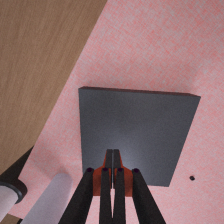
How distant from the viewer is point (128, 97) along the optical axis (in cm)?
16.7

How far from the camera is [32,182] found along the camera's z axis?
11.41 inches

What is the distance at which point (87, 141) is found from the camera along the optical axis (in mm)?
199

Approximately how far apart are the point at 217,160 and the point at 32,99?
126.1 centimetres

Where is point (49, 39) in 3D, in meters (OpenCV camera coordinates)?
(-0.481, -0.562, 0.822)

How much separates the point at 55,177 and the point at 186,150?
0.32 metres

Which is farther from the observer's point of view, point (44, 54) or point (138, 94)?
point (44, 54)

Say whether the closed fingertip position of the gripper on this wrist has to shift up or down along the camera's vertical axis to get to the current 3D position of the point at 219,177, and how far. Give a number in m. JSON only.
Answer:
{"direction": "down", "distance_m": 0.096}

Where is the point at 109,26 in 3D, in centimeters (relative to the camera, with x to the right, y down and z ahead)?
(-0.3, -12.9, 16.2)

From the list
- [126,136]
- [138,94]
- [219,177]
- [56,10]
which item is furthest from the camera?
[56,10]

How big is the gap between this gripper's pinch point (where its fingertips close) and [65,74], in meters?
0.94

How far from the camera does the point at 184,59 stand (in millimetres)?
174

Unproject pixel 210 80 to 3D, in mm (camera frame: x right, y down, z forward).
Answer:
(170, -53, 183)

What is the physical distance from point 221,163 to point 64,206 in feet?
1.18

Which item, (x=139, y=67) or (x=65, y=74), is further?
(x=65, y=74)

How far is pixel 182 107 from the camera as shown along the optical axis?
170mm

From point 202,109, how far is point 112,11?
228 millimetres

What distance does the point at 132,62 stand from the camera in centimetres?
17.8

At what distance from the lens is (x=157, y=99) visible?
0.17 metres

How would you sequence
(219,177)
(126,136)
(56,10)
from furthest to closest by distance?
1. (56,10)
2. (219,177)
3. (126,136)

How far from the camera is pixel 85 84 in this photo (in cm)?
19.3

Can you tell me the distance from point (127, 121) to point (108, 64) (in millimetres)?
102

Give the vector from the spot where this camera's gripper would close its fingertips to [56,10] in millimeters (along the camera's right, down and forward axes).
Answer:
(-393, -788, 613)

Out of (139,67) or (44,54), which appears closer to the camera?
(139,67)

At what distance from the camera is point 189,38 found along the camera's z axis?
0.535ft

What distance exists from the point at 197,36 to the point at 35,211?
39.9cm

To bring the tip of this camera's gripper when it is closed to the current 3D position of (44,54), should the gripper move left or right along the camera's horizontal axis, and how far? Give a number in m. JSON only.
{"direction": "left", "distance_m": 0.543}
